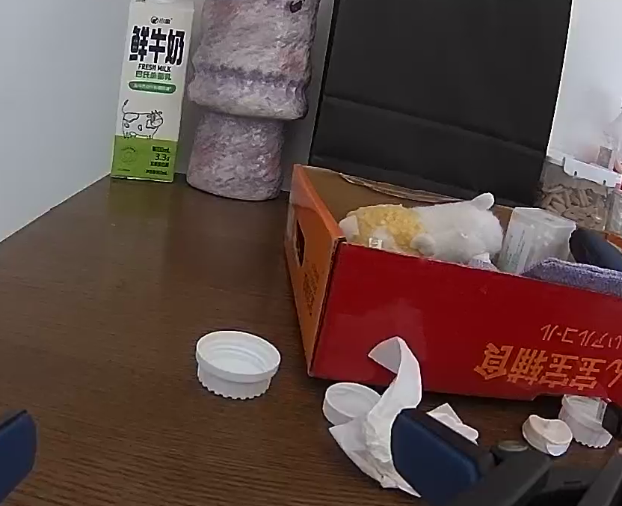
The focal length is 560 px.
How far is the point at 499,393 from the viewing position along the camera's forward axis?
0.940ft

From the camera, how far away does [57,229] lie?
1.380 ft

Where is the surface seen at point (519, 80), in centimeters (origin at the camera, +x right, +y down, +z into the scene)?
(23.0, -18.4, 55.6)

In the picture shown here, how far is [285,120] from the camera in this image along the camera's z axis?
599 mm

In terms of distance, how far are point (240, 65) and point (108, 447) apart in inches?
17.09

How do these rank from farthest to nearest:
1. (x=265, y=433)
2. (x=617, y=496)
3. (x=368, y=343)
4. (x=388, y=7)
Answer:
(x=388, y=7), (x=368, y=343), (x=265, y=433), (x=617, y=496)

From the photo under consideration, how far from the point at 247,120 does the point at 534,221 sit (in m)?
0.319

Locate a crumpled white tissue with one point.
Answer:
(384, 412)

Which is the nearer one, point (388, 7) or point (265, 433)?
point (265, 433)

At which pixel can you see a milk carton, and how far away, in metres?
[152, 82], 0.576 metres

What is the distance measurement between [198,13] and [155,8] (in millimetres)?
58

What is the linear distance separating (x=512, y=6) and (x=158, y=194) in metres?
0.436

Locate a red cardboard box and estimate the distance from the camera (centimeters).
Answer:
[519,337], 27.4 centimeters

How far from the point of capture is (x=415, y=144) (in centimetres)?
58.5

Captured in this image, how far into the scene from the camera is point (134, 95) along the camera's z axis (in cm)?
57.7

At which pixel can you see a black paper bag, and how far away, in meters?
(444, 60), 0.560 meters

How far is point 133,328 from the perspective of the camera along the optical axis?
0.301 m

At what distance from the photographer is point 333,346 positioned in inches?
10.55

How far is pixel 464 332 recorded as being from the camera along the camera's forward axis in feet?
0.887

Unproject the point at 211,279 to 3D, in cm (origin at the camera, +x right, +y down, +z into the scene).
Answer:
(-6.9, 1.9, 38.6)

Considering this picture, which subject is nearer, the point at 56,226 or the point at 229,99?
the point at 56,226
